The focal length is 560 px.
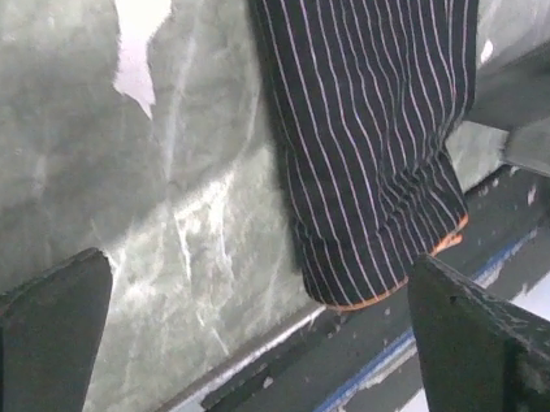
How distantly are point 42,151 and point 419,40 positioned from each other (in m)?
0.132

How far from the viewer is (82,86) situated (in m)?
0.136

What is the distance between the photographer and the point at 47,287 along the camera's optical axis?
0.370 feet

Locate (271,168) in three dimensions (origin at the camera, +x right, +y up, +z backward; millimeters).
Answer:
(-1, 13, -190)

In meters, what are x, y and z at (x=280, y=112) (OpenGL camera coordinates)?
(0.002, 0.030, -0.178)

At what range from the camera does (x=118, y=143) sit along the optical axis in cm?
14.9

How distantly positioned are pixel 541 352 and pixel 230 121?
4.47 inches

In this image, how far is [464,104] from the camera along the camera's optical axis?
0.733 feet

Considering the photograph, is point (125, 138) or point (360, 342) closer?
point (125, 138)

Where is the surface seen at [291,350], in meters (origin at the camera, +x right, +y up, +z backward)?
(0.007, -0.061, -0.238)

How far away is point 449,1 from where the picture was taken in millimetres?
203

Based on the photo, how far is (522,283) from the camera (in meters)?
0.392

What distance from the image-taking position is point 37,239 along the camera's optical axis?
0.143 m

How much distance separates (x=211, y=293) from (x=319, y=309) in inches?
2.56

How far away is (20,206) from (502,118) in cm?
19.4

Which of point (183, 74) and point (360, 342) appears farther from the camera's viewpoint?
point (360, 342)

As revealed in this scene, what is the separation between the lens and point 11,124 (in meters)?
0.128

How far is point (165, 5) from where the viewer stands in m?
0.143

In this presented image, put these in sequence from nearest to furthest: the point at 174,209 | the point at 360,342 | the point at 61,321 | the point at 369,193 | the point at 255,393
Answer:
the point at 61,321 < the point at 174,209 < the point at 369,193 < the point at 255,393 < the point at 360,342

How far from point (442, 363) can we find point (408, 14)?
124mm

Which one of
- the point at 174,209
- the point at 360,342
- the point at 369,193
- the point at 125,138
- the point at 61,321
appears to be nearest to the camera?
the point at 61,321

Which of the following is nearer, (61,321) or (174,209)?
(61,321)
